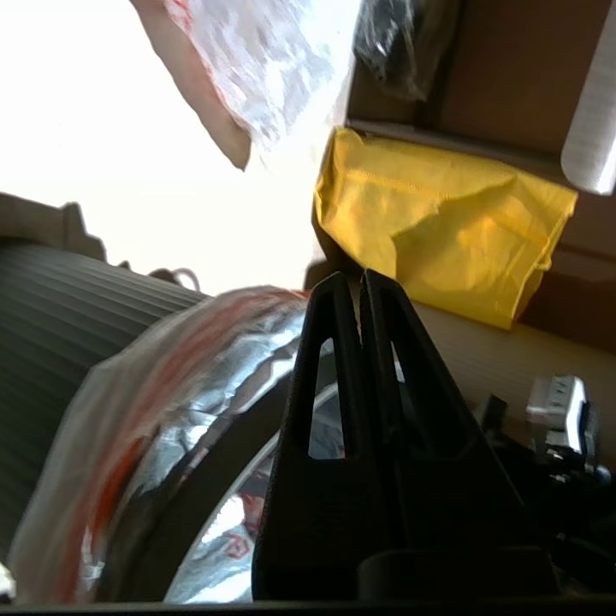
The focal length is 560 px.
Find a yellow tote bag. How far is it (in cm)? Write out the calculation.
Position in the image: (443, 223)
Opposite edges: (316, 184), (550, 263)
Size in pixels = sqrt((550 - 316)^2 + (263 - 184)^2) = 247 px
Real size: about 34.5 cm
Distance from the camera = focal length * real size / size in pixels = 560 * 34.5 / 247 = 78.2 cm
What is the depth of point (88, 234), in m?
0.501
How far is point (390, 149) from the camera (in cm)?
76.3
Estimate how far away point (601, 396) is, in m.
0.766
